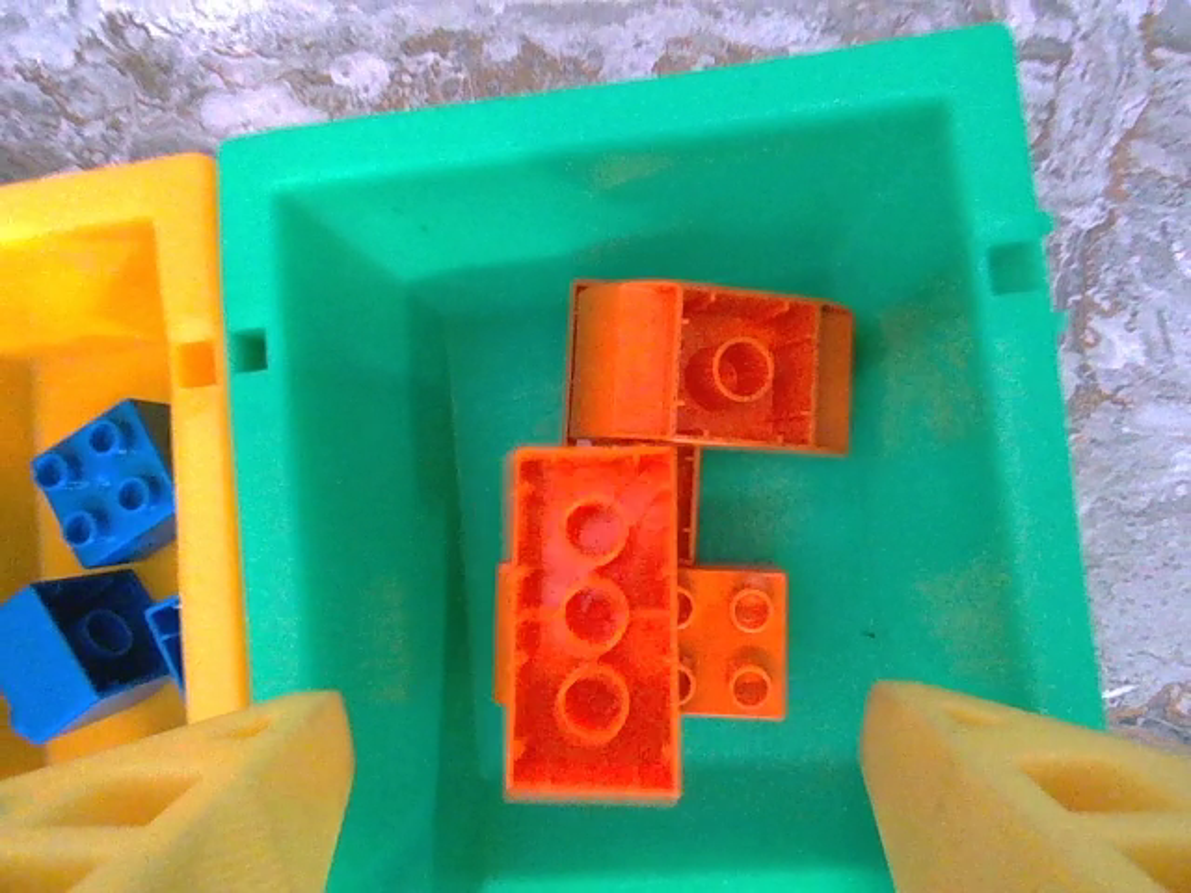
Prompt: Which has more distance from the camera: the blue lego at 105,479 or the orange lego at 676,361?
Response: the blue lego

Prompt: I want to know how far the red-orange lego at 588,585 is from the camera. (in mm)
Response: 136 millimetres

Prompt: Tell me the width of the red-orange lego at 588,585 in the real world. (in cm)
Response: 3.1 centimetres

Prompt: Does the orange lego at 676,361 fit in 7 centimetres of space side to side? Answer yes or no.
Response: yes

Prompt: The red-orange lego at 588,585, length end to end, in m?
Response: 0.066 metres

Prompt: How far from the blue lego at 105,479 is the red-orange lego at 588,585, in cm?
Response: 12.7 centimetres

